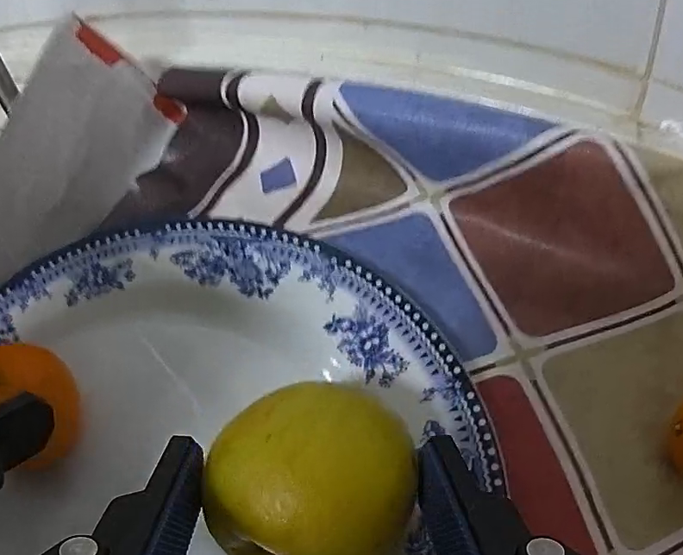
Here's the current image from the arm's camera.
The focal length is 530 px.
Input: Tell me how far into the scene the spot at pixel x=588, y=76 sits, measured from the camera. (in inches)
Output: Approx. 6.6in.
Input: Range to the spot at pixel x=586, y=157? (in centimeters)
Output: Approx. 16.0cm.
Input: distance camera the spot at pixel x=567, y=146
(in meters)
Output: Approx. 0.161m.
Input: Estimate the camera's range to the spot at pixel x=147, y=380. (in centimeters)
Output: Approx. 16.7cm.
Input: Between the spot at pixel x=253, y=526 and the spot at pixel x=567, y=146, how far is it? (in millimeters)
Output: Approx. 146mm.
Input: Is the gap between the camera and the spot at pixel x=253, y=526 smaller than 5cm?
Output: No.
